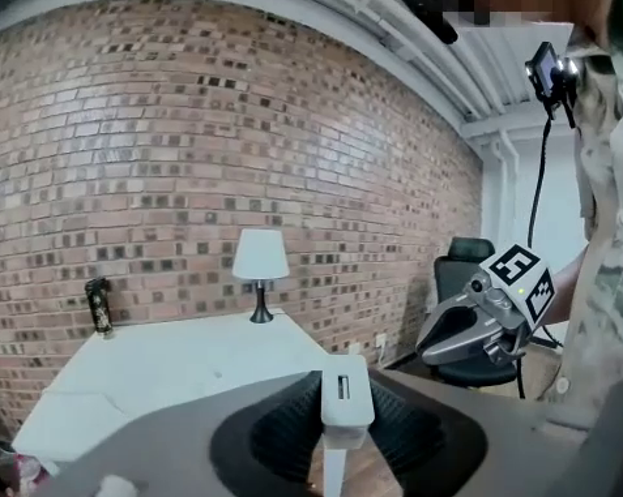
Query: Give a pixel on a white lamp, and its distance along the optical axis in m.
Result: <260, 261>, 0.69 m
Query: How far is the point at <503, 205> located from the white charger at <346, 394> (m)? Reply in plain English.
Result: Approximately 2.77 m.
Query: How far from the camera would you say the point at <180, 303> is (m)? Reply in plain English.
Result: Depth: 0.71 m.
